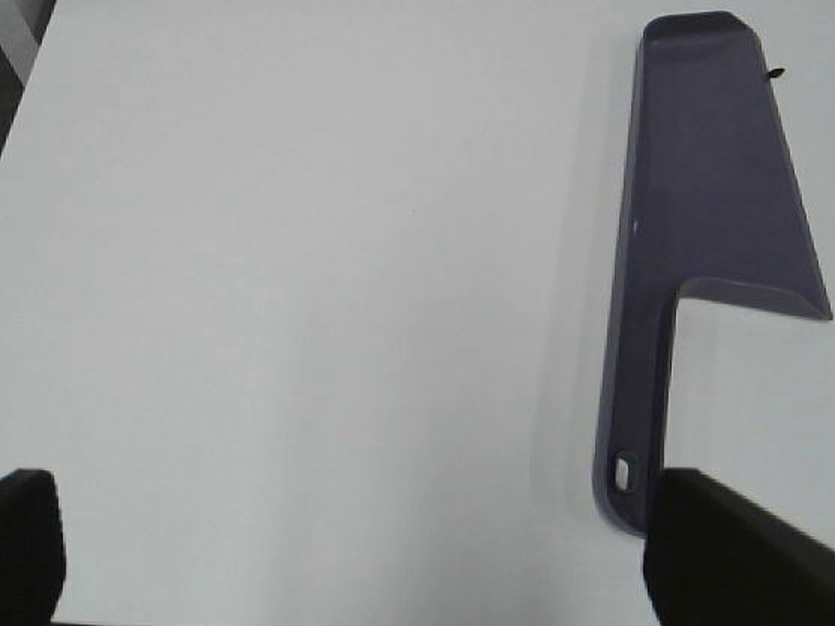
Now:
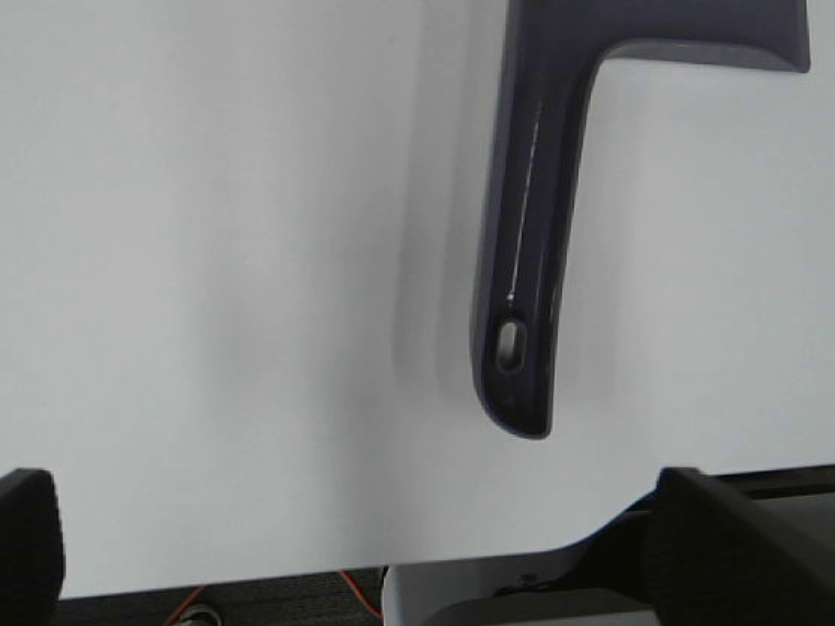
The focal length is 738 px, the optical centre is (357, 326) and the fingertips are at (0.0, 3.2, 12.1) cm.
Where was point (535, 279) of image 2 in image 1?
[645, 433]
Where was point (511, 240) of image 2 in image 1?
[625, 395]
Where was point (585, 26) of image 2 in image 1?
[668, 269]
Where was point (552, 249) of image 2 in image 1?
[655, 408]
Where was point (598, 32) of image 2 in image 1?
[678, 274]
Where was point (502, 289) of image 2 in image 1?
[618, 434]
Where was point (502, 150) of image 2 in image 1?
[615, 341]
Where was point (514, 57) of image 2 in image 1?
[620, 280]
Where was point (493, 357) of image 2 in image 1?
[613, 482]
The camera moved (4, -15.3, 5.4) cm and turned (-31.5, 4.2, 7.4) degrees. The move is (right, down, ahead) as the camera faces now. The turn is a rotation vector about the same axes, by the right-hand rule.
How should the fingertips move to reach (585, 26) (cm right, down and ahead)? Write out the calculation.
Match in image 1: (668, 269)
Lens distortion: small
Corrected for the turn = (668, 269) rotated by (31.5, -4.2, -7.4) degrees = (630, -248)
Disparity in y = -248 - 26 = -274 px
Pixels from centre = -248 - 326 = -574 px
Depth = (focal length · move down - pixels from centre · move ahead) / disparity = (738 · (-15.3) - (-574) · 5.4) / (-274) = (-11291.4 - (-3099.6)) / (-274) = -8191.8 / (-274) = 29.9 cm
Right of the camera = (x - centre x) · depth / focal length = (585 - 357) · 29.9 / 738 = 9.2 cm
Down from the camera = (y - centre y) · depth / focal length = (26 - 326) · 29.9 / 738 = -12.2 cm
Offset = (right, down, depth) - fingertips = (9.2, -12.2, 29.9) - (0.0, 3.2, 12.1) = (9.2, -15.4, 17.8) cm
Between the fingers? no
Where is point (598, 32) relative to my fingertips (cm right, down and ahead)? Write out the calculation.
Match in image 1: (678, 274)
Lens distortion: small
Corrected for the turn = (678, 274) rotated by (31.5, -4.2, -7.4) degrees = (641, -242)
Disparity in y = -242 - 32 = -274 px
Pixels from centre = -242 - 326 = -568 px
Depth = (focal length · move down - pixels from centre · move ahead) / disparity = (738 · (-15.3) - (-568) · 5.4) / (-274) = (-11291.4 - (-3067.2)) / (-274) = -8224.2 / (-274) = 30.0 cm
Right of the camera = (x - centre x) · depth / focal length = (598 - 357) · 30.0 / 738 = 9.8 cm
Down from the camera = (y - centre y) · depth / focal length = (32 - 326) · 30.0 / 738 = -12.0 cm
Offset = (right, down, depth) - fingertips = (9.8, -12.0, 30.0) - (0.0, 3.2, 12.1) = (9.8, -15.2, 17.9) cm
Between the fingers? no
